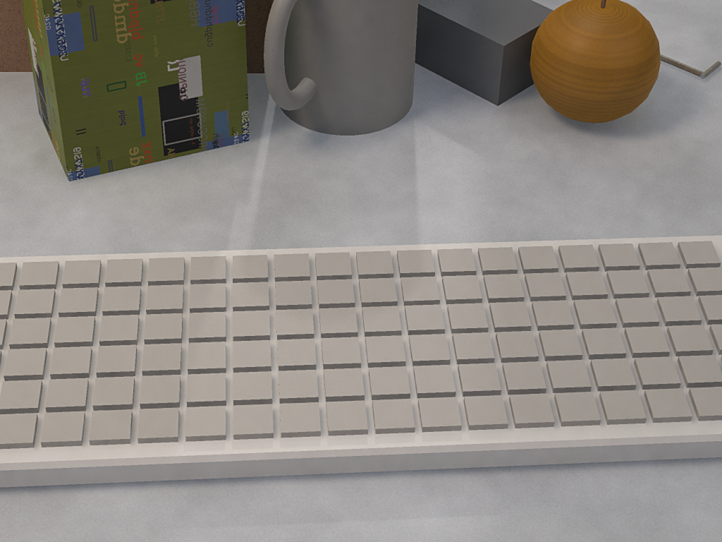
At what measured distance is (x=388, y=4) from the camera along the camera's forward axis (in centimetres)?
69.7

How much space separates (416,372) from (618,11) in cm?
25.1

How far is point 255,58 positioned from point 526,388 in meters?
0.293

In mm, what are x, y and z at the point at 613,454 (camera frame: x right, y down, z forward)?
(103, 75, 565)

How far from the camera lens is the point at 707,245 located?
0.651 m

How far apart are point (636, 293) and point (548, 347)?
0.185 ft

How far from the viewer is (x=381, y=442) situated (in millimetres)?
557

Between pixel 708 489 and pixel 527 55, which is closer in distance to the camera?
pixel 708 489

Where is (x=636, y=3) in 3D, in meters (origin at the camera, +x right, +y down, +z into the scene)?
(0.170, -0.164, 0.854)

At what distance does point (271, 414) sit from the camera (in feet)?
1.847

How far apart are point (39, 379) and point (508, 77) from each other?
0.319 meters

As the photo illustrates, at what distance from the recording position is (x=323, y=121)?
0.738m

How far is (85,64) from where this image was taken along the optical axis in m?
0.667

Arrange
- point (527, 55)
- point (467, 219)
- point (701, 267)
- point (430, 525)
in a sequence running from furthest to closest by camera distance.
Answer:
1. point (527, 55)
2. point (467, 219)
3. point (701, 267)
4. point (430, 525)

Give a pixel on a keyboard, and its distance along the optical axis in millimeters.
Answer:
[358,359], 588 millimeters

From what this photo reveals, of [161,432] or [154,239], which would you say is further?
[154,239]

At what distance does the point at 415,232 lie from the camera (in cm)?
68.1

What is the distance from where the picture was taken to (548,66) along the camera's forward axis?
2.381 ft
